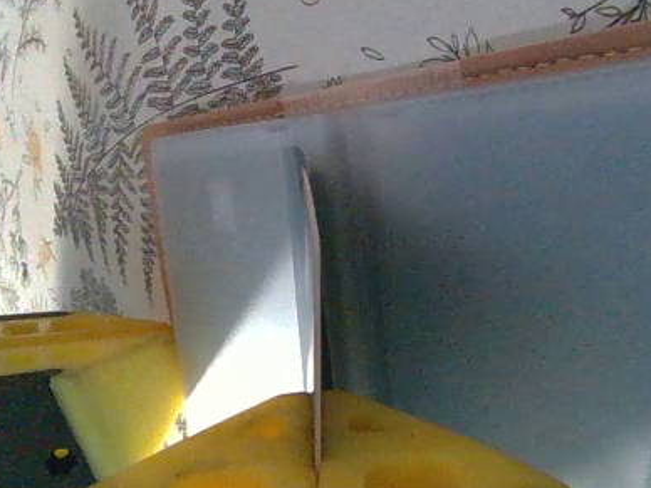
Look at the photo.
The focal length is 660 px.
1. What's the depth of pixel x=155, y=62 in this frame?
17.4 cm
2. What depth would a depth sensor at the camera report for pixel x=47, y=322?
17.9 cm
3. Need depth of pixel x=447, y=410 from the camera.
10.9 cm
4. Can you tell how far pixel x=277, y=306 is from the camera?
13.7 cm
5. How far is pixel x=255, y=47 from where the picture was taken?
13.9 cm
